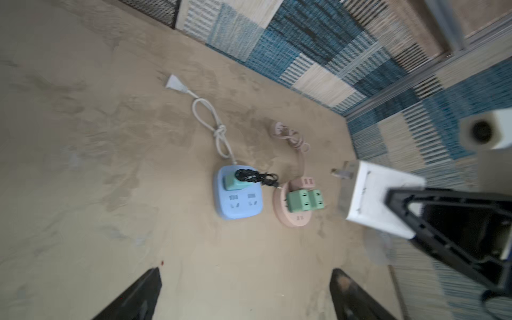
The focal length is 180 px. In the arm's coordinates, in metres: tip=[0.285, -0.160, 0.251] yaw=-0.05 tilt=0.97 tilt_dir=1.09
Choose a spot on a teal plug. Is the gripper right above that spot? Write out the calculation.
Teal plug: pixel (233, 183)
Where the gripper would land: (165, 241)
Offset right in the picture: about 0.088 m
Offset up in the picture: about 0.085 m
Picture right, in the arm's axes = (cos(yaw), sin(yaw)) = (cos(-0.05), sin(-0.05)) = (0.999, -0.050)
Picture up, in the arm's axes = (-sin(yaw), cos(yaw)) = (0.050, 0.999)
Move = offset right * picture right + offset up * picture up = 0.088 * (0.999, -0.050) + 0.085 * (0.050, 0.999) = (0.092, 0.081) m
Goal = tip + move = (0.285, -0.160) + (0.092, 0.081) = (0.377, -0.079) m
Length of the move = sqrt(0.092^2 + 0.081^2) = 0.123 m
Lined up (within 0.02 m)? 0.123 >= 0.02, so no
